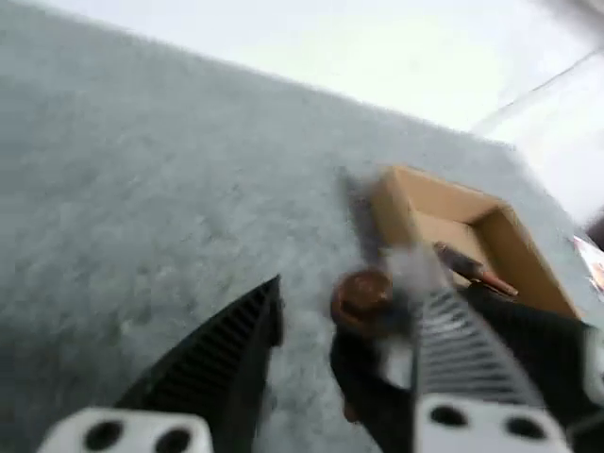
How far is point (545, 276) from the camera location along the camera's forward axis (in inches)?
14.36

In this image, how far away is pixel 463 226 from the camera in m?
0.42

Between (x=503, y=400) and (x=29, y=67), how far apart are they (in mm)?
343

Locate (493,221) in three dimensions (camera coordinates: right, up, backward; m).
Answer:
(0.189, 0.007, -0.419)

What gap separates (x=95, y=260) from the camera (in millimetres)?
222

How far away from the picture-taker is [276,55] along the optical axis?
495 mm

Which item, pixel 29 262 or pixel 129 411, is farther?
pixel 29 262

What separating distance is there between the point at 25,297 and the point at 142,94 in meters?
0.19

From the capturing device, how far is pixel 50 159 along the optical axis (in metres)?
0.25

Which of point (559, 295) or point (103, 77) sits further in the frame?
point (559, 295)

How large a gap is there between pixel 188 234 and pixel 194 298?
45 millimetres

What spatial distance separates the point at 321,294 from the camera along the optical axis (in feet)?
0.91

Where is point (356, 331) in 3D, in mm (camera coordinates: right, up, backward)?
(13, -25, -102)

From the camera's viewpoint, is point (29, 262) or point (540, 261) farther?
point (540, 261)

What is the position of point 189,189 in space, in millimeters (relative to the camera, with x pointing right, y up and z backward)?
(-75, 26, -288)

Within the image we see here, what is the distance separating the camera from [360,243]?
1.094 feet

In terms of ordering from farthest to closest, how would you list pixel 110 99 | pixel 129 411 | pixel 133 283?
pixel 110 99 > pixel 133 283 > pixel 129 411

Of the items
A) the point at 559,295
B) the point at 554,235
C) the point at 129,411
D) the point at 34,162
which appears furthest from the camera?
the point at 554,235

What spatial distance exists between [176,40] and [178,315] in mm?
325

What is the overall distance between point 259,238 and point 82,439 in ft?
0.72

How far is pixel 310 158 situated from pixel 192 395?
1.039 ft

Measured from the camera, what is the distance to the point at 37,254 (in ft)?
0.69

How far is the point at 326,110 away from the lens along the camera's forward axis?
0.46 m
